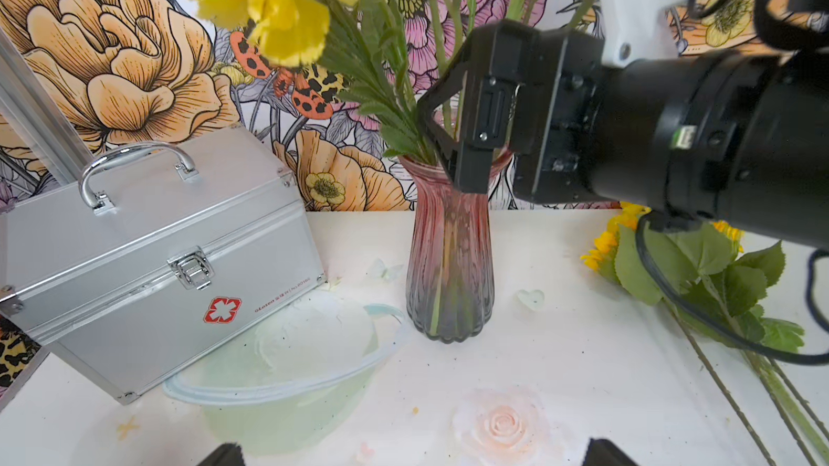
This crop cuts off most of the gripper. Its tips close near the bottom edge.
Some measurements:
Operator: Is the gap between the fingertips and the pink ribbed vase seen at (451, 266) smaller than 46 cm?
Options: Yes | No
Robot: Yes
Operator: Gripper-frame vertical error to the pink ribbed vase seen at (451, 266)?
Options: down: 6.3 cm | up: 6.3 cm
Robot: down: 6.3 cm
